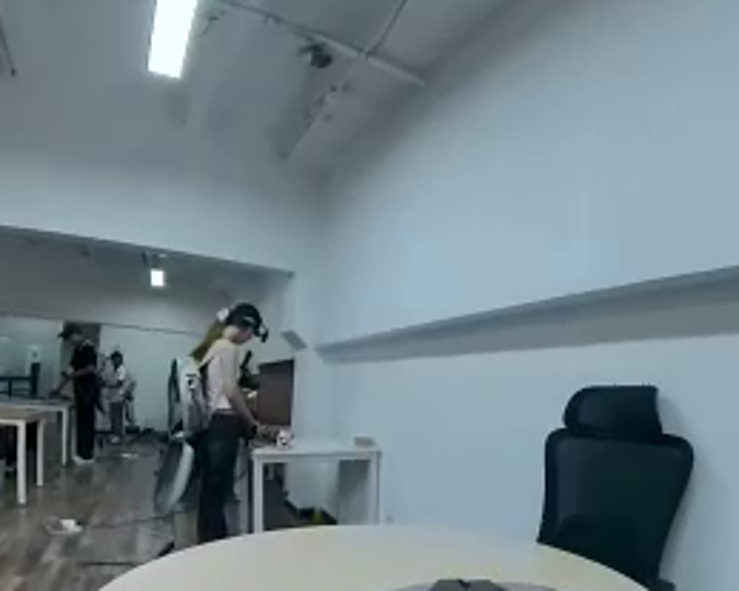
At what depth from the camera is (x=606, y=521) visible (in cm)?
106.8

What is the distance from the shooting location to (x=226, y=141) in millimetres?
3854

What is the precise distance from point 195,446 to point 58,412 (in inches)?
151.04

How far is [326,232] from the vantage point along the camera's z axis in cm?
383.7

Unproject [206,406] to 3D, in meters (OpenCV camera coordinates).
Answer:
(-0.938, 0.607, 2.393)

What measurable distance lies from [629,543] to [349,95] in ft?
10.166

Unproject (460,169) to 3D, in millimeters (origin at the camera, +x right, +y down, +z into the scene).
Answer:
(443, -643, 2143)

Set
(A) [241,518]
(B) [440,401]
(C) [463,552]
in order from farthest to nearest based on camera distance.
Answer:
(A) [241,518]
(B) [440,401]
(C) [463,552]

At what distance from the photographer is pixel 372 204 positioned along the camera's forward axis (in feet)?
10.046

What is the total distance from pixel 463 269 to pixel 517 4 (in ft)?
4.674

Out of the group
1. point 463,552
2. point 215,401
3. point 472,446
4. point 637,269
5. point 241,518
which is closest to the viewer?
point 463,552

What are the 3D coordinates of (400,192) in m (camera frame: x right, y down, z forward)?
(0.183, -0.638, 2.686)

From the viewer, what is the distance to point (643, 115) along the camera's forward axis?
1232mm

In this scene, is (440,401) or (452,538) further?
(440,401)

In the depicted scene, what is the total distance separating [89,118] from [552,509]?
4.241 metres

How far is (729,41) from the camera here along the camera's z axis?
38.23 inches

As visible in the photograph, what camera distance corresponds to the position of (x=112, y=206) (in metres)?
3.340

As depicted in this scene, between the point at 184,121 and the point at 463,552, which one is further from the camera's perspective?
the point at 184,121

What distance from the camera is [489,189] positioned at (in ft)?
6.263

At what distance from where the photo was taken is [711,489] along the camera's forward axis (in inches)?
35.47

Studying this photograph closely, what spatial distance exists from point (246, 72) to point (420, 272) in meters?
2.123

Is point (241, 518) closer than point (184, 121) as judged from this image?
Yes

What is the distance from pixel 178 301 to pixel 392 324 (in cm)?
388.3
